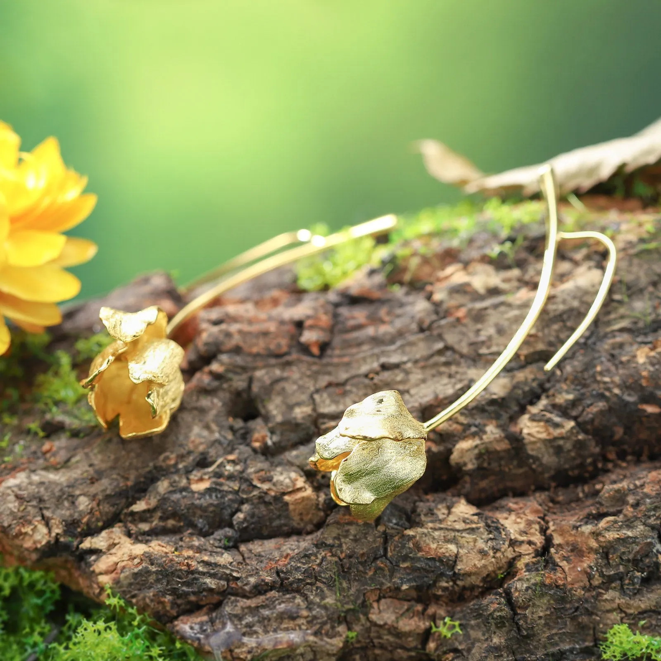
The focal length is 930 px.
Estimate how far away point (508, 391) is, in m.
0.11
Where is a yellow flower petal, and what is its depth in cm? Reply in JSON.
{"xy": [65, 215], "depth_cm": 11.9}
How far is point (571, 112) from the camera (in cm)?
15.8
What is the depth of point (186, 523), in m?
0.10
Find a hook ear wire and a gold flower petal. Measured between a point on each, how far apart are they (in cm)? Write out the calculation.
Hook ear wire: pixel (533, 311), depth ≈ 11.2 cm
Gold flower petal: pixel (380, 470), depth ≈ 9.6 cm
Gap in the image plane ≈ 2.5 cm
Depth gap = 11.2 − 9.6 = 1.6 cm
Total distance = √(gap in the image plane² + depth gap²) = √(2.5² + 1.6²) = 3.0 cm
